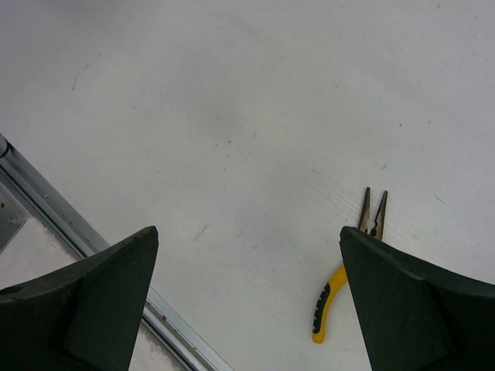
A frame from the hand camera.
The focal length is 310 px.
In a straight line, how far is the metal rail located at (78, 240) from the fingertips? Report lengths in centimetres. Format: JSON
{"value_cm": 31.0}
